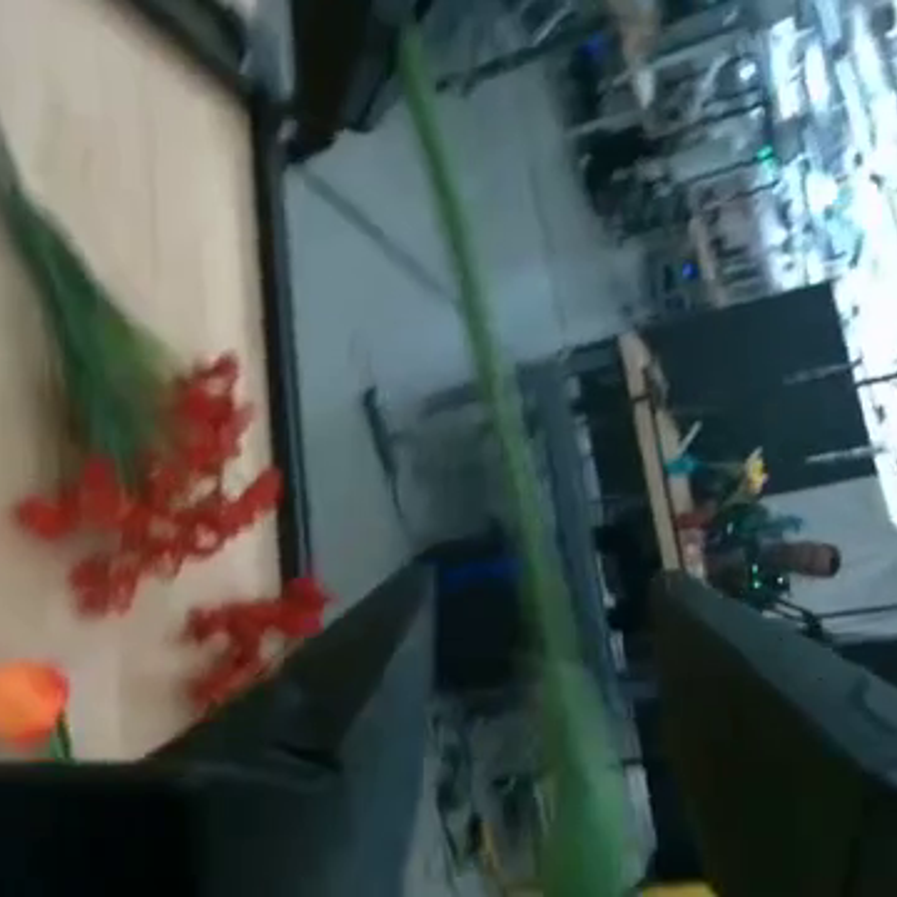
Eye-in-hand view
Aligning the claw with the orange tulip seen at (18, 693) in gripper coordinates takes 21 centimeters to the left and 17 centimeters down.
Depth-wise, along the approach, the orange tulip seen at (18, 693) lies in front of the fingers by 20 centimeters.
